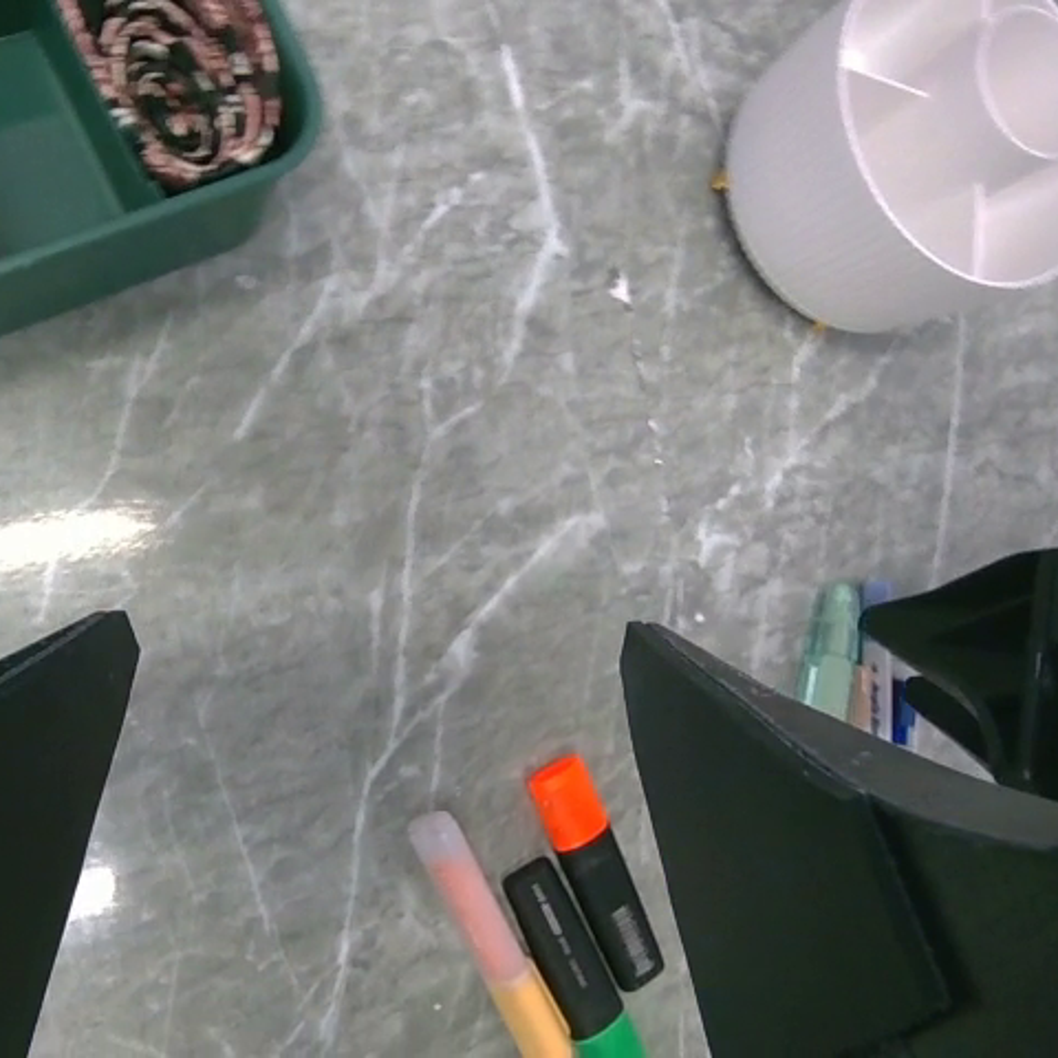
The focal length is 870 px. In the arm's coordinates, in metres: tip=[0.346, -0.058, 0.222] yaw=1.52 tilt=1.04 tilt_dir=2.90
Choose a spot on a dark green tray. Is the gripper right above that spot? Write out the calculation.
Dark green tray: at (5, 166)
Going straight down, the gripper lands at: (240, 641)
Gap right in the picture: about -0.098 m
Gap up in the picture: about 0.182 m
Picture right, in the arm's axes = (cos(yaw), sin(yaw)) = (cos(1.52), sin(1.52)) = (0.051, 0.999)
Picture up, in the arm's axes = (-sin(yaw), cos(yaw)) = (-0.999, 0.051)
Move = gap right * picture right + gap up * picture up = -0.098 * (0.051, 0.999) + 0.182 * (-0.999, 0.051) = (-0.187, -0.089) m
New position = tip + move = (0.346, -0.058) + (-0.187, -0.089) = (0.159, -0.147) m
Distance to move = sqrt((-0.187)^2 + (-0.089)^2) = 0.207 m
Lined up (within 0.02 m)? 0.207 >= 0.02, so no
